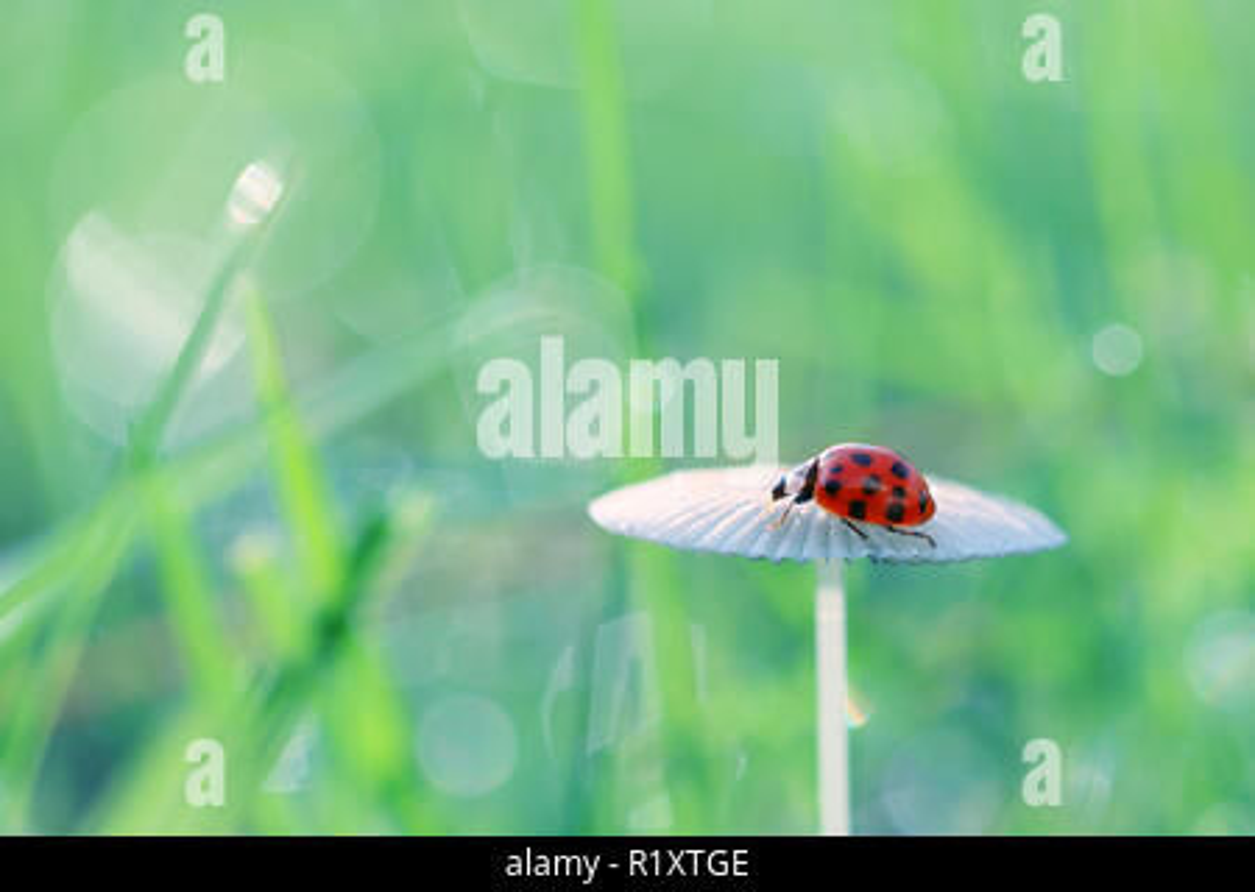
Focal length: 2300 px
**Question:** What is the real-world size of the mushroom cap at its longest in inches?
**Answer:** about 0.8 inches

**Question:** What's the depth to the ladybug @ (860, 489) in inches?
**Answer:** about 4.1 inches

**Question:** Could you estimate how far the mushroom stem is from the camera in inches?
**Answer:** about 3.8 inches

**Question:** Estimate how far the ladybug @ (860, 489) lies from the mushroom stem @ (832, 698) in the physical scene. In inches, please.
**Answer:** about 0.4 inches

